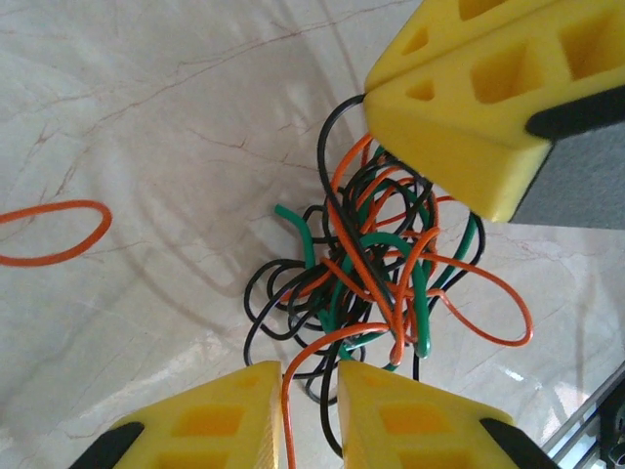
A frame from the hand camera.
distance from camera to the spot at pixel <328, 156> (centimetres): 13.1
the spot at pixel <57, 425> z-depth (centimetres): 9.6
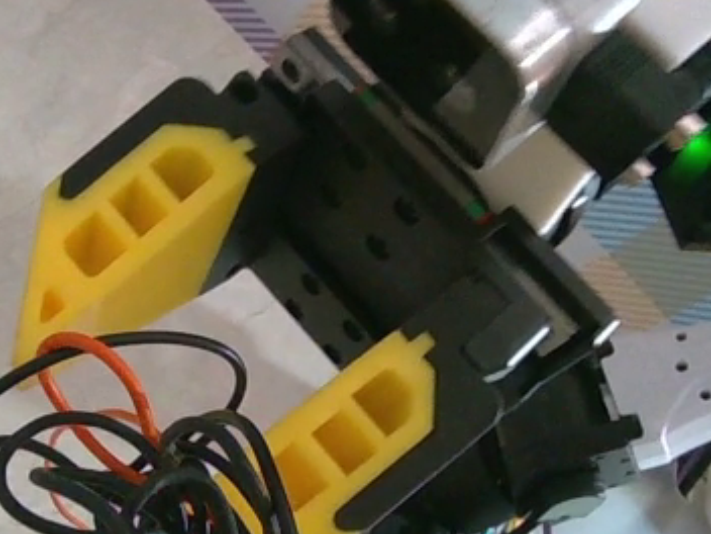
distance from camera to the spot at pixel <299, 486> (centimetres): 14.7
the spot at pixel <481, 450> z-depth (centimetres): 46.5
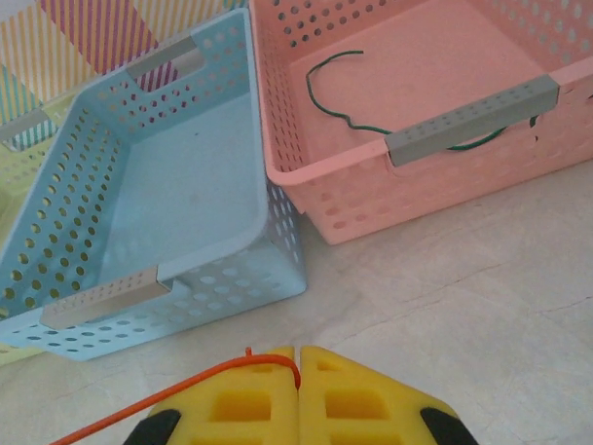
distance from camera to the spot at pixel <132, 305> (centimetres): 22.6
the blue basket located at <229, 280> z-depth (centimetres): 22.4
